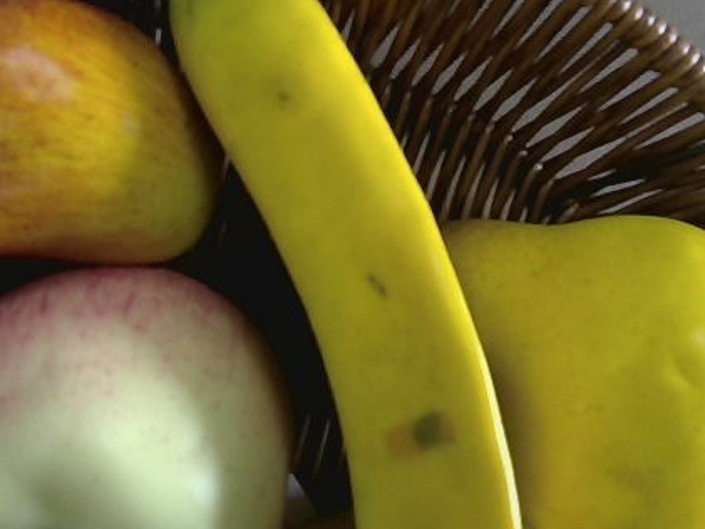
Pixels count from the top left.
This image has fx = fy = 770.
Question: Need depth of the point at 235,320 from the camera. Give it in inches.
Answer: Approximately 6.3 inches

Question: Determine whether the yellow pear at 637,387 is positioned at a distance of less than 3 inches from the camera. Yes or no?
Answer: No

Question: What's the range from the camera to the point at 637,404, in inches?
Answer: Approximately 5.7 inches

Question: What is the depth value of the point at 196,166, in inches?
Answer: Approximately 6.0 inches

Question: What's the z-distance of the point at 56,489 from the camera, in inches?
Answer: Approximately 5.2 inches

